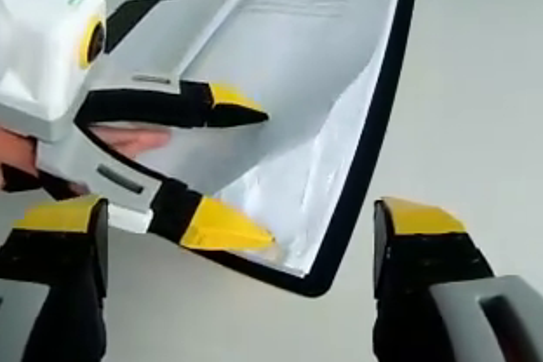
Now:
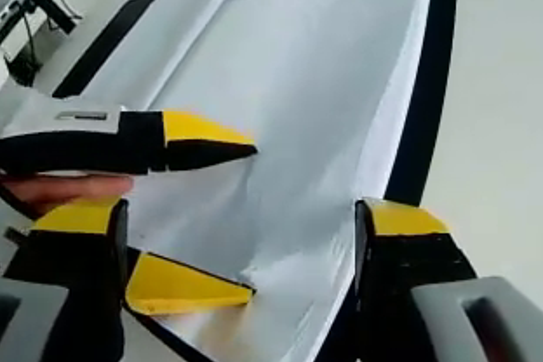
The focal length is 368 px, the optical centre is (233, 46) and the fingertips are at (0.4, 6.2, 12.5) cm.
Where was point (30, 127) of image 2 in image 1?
[114, 84]
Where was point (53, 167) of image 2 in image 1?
[123, 117]
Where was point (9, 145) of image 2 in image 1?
[99, 95]
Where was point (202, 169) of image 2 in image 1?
[229, 128]
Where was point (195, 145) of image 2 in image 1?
[231, 108]
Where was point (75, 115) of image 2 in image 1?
[146, 79]
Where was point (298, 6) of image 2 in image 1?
[292, 23]
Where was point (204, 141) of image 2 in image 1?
[238, 106]
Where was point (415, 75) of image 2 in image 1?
[375, 83]
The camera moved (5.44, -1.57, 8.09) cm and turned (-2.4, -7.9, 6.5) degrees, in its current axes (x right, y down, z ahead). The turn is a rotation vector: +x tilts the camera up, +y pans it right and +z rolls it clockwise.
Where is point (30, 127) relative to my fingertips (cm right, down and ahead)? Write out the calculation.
In image 1: (114, 84)
Lens distortion: too large to triangulate
Depth ≈ 15.5 cm
Right of the camera ≈ -9.8 cm
Down from the camera ≈ 3.9 cm
From the fingertips = (right, down, depth) − fingertips = (-9.8, 3.9, 15.5) − (0.4, 6.2, 12.5) = (-10.2, -2.3, 3.0) cm
Between the fingers? no
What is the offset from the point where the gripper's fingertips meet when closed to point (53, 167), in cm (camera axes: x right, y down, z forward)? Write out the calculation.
In image 1: (123, 117)
Lens distortion: too large to triangulate
Depth ≈ 16.2 cm
Right of the camera ≈ -9.1 cm
Down from the camera ≈ 6.1 cm
From the fingertips = (right, down, depth) − fingertips = (-9.1, 6.1, 16.2) − (0.4, 6.2, 12.5) = (-9.5, -0.1, 3.7) cm
Between the fingers? no
